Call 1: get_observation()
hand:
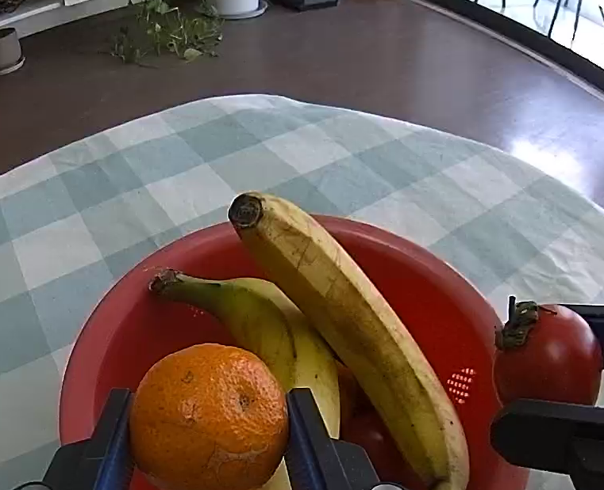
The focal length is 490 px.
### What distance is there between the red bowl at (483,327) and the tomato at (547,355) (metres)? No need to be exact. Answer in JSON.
{"estimate_m": 0.12}

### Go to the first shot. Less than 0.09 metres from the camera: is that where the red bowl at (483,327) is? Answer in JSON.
{"estimate": false}

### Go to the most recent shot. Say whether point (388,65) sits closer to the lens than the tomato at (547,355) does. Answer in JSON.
{"estimate": false}

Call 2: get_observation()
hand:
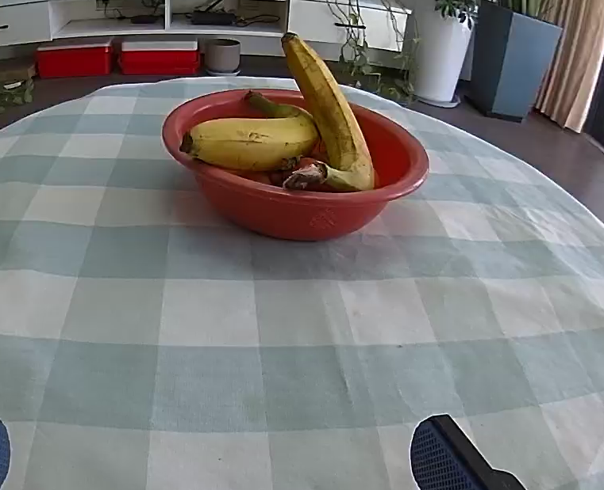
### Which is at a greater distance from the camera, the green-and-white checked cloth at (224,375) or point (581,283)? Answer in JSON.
{"estimate": "point (581,283)"}

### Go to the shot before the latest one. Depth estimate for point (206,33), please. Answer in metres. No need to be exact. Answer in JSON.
{"estimate_m": 1.68}

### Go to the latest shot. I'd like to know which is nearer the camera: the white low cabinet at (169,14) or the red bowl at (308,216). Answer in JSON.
{"estimate": "red bowl"}

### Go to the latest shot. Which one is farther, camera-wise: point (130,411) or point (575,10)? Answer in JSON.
{"estimate": "point (575,10)"}

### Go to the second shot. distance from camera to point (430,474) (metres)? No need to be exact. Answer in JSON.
{"estimate_m": 0.10}

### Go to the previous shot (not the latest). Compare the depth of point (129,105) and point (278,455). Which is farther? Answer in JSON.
{"estimate": "point (129,105)"}

